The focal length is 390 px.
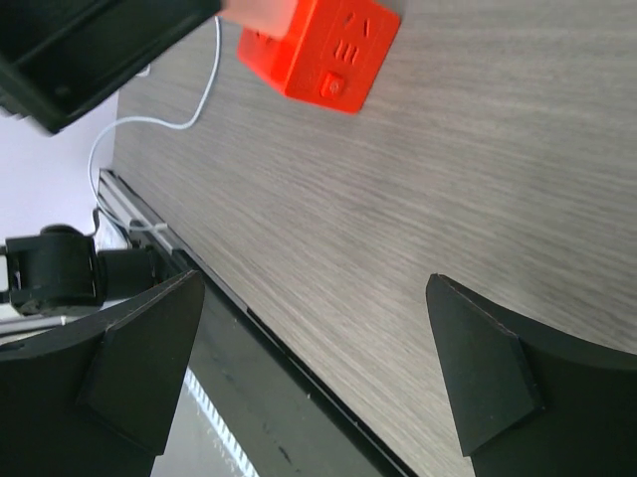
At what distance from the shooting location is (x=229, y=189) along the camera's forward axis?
36.0 cm

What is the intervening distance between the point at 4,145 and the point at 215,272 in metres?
0.450

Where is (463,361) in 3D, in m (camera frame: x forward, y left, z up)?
(0.112, -0.041, -0.036)

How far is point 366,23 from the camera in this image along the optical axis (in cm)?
20.2

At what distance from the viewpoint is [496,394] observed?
0.091 m

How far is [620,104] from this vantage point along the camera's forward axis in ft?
0.472

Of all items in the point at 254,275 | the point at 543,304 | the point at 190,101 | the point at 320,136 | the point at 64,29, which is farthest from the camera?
the point at 190,101

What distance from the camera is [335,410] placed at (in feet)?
0.878

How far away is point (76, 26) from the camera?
5.44 inches

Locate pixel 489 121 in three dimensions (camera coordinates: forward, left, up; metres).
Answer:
(0.180, -0.079, 0.054)

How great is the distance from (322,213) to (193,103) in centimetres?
23.2

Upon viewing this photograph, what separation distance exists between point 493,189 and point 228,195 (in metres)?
0.246

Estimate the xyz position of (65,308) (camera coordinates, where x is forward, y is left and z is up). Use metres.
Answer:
(0.387, 0.256, -0.071)

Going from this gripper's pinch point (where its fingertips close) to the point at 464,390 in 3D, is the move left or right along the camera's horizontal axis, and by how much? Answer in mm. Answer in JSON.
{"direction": "right", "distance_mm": 44}

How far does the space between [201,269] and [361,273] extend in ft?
0.742

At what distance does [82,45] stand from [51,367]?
0.125m

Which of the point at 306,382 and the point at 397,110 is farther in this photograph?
the point at 306,382

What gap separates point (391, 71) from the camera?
0.220 m

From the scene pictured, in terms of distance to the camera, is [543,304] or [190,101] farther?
[190,101]

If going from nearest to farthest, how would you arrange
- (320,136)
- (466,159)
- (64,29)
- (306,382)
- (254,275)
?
(64,29) < (466,159) < (320,136) < (306,382) < (254,275)

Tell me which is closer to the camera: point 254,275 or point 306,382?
point 306,382

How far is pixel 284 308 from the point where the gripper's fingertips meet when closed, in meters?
0.162

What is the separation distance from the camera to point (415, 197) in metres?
0.212

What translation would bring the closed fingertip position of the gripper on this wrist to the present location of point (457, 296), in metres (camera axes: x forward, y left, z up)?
(-0.031, -0.045, 0.000)

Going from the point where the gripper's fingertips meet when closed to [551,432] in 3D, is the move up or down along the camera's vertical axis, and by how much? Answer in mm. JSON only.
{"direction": "down", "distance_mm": 17}

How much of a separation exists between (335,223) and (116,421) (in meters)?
0.185

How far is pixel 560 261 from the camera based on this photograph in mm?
160
